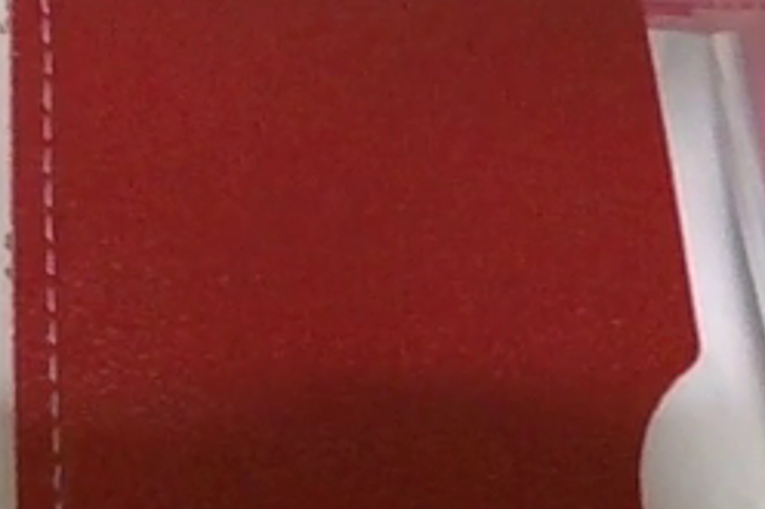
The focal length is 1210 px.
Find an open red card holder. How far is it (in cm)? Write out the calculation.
Pixel: (347, 350)
Edge pixels: (20, 467), (640, 447)
Span in the image = sqrt((640 - 20)^2 + (467 - 447)^2) = 620 px
Physical span ≈ 5.3 cm
Distance = focal length * physical span / span in the image = 1210 * 5.3 / 620 = 10.3 cm
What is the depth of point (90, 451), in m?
0.099
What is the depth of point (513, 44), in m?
0.114
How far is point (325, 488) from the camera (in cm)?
10.1
